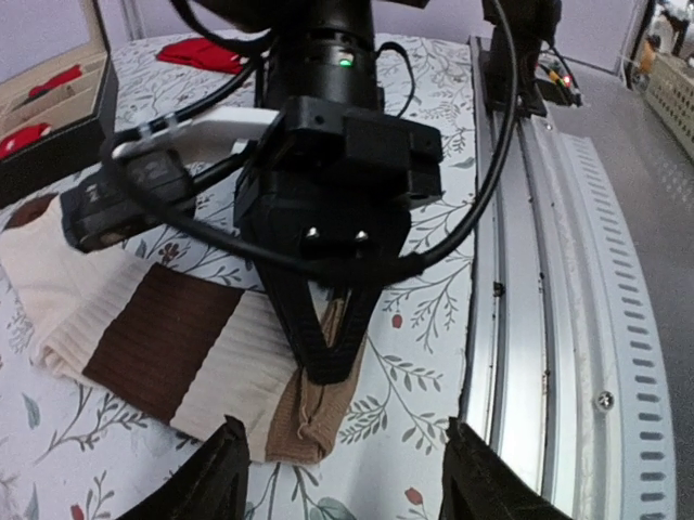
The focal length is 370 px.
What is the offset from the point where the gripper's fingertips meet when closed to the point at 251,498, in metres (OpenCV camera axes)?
(-0.039, 0.050, 0.034)

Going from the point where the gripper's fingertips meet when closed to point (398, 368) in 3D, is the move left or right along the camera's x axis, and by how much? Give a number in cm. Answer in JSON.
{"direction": "right", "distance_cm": 2.6}

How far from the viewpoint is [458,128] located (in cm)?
31.5

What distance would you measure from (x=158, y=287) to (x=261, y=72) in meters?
0.13

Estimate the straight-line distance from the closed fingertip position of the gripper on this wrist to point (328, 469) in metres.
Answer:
0.06

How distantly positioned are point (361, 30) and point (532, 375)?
188mm

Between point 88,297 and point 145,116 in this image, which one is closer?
point 88,297

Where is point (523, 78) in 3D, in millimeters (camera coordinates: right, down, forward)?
(210, -207, 364)

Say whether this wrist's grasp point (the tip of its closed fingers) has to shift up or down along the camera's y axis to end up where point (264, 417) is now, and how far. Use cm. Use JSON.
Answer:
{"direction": "down", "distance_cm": 2.0}

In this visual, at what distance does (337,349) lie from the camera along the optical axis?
14.9 centimetres

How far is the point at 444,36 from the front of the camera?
1.822ft

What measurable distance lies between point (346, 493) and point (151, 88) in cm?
49.2

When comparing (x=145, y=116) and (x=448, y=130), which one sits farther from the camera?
(x=145, y=116)

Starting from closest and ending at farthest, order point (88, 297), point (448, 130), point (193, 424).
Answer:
point (193, 424) < point (88, 297) < point (448, 130)

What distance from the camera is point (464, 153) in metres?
0.29

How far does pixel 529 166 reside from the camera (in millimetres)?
282

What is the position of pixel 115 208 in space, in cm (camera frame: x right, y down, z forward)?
(-7.9, -1.6, 11.1)

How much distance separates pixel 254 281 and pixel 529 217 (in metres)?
0.19

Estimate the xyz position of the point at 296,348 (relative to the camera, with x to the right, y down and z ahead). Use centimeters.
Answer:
(-1.9, 3.8, 14.7)

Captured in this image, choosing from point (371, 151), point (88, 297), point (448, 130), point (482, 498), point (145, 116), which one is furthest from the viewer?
point (145, 116)

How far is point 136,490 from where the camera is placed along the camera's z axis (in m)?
0.12

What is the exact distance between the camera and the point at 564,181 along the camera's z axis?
26.4cm

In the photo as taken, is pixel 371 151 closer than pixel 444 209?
Yes

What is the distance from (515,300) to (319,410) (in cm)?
12.4

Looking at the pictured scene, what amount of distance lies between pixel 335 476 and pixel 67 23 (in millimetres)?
798

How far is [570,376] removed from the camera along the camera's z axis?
15.9cm

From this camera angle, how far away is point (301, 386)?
14.9 cm
